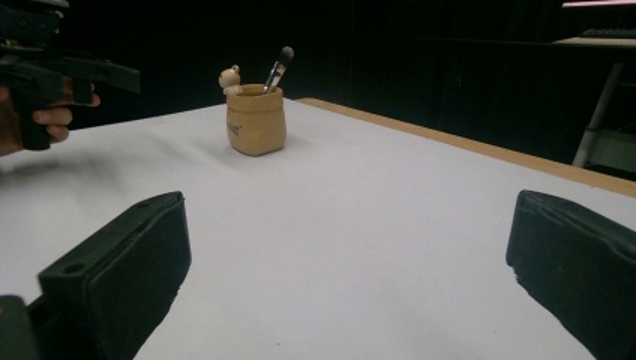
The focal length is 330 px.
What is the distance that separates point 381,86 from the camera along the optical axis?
154.9 cm

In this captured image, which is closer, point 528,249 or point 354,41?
point 528,249

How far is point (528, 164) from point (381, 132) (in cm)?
20.2

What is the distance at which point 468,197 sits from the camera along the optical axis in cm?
32.5

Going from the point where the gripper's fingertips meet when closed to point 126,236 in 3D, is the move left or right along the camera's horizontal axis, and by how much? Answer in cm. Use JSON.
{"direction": "left", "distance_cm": 4.8}

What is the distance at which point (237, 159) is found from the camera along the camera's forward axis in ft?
1.351

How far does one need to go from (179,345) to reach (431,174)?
29.7 centimetres

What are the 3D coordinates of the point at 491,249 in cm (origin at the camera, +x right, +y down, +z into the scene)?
(13.6, 5.5, 25.4)

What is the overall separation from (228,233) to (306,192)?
3.68 inches

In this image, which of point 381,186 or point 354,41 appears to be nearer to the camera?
point 381,186

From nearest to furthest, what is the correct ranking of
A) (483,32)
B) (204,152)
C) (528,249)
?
1. (528,249)
2. (204,152)
3. (483,32)

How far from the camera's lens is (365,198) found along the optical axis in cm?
32.5

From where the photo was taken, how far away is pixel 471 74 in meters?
1.756

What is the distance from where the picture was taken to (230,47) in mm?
944

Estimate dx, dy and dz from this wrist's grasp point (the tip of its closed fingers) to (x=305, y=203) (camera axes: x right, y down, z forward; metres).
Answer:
(-0.021, 0.016, 0.205)

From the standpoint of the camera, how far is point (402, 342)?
18.3 cm

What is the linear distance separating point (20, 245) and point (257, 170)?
21.8cm

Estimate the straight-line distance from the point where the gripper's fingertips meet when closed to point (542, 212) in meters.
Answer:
0.058

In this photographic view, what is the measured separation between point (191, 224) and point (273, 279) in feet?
0.342

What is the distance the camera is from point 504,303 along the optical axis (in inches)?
8.14

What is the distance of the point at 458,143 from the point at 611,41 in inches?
39.70

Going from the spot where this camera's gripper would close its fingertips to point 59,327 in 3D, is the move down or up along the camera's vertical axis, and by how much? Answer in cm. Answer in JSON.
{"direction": "down", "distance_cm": 1.8}

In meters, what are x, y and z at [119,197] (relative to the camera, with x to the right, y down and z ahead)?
(-0.201, 0.018, 0.328)

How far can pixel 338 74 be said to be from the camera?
134.6cm

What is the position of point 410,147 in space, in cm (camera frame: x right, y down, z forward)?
(12.7, -4.4, 44.6)

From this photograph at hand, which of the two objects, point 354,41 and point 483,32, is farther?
point 483,32

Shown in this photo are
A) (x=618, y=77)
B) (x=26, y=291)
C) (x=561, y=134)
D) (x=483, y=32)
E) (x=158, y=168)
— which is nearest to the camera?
(x=26, y=291)
